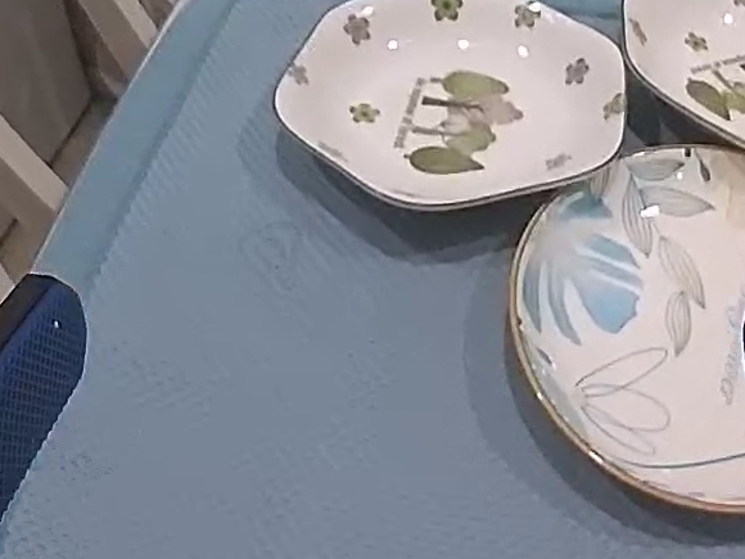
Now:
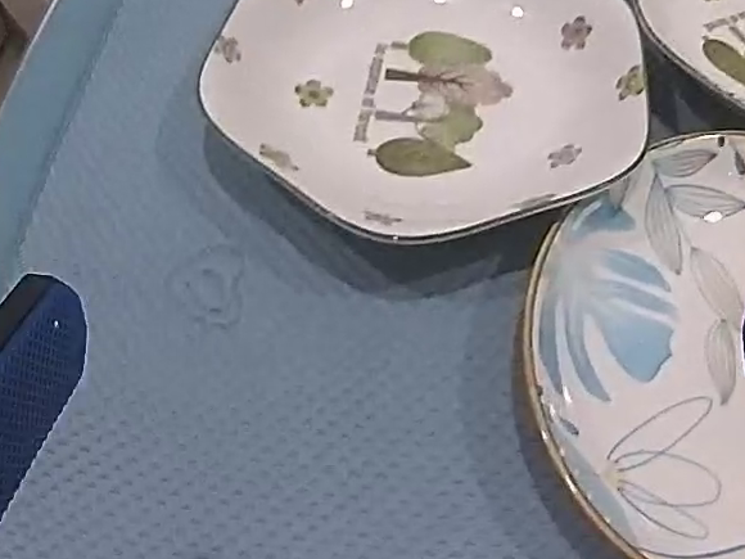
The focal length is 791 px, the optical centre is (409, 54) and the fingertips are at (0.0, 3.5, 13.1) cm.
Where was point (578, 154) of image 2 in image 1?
[568, 159]
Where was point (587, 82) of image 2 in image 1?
[582, 108]
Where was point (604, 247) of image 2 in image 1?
[584, 230]
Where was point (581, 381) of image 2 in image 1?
[558, 327]
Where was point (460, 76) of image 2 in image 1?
[481, 103]
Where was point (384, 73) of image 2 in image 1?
[421, 100]
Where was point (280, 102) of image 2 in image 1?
[337, 117]
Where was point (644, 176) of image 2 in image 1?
[620, 177]
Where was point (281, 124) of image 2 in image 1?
[338, 132]
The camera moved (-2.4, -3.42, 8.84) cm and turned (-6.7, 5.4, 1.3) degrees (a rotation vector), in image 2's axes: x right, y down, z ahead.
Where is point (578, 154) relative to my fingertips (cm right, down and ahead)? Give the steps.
Match in image 1: (568, 159)
Lens distortion: small
Corrected for the turn = (568, 159) rotated by (6.7, -5.4, -1.3) degrees = (492, 62)
Shift in y = 62 - 154 = -92 px
Pixels from centre = 62 - 54 = 8 px
Depth = (focal length * move down - pixels from centre * move ahead) / shift = (791 * (-3.42) - 8 * 8.84) / (-92) = (-2705.22 - 70.72) / (-92) = -2775.94 / (-92) = 30.2 cm
Right of the camera: about 6.6 cm
Down from the camera: about 3.9 cm
Offset = (right, down, depth) - fingertips = (6.6, 3.9, 30.2) - (0.0, 3.5, 13.1) = (6.6, 0.4, 17.1) cm
Between the fingers? no
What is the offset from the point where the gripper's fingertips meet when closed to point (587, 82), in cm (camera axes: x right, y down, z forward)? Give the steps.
Match in image 1: (582, 108)
Lens distortion: small
Corrected for the turn = (582, 108) rotated by (6.7, -5.4, -1.3) degrees = (505, 12)
Shift in x = 505 - 587 = -82 px
Pixels from centre = 505 - 409 = 96 px
Depth = (focal length * move right - pixels from centre * move ahead) / shift = (791 * (-2.4) - 96 * 8.84) / (-82) = (-1898.4 - 848.64) / (-82) = -2747.04 / (-82) = 33.5 cm
Right of the camera: about 7.7 cm
Down from the camera: about 1.2 cm
Offset = (right, down, depth) - fingertips = (7.7, 1.2, 33.5) - (0.0, 3.5, 13.1) = (7.7, -2.3, 20.4) cm
Between the fingers? no
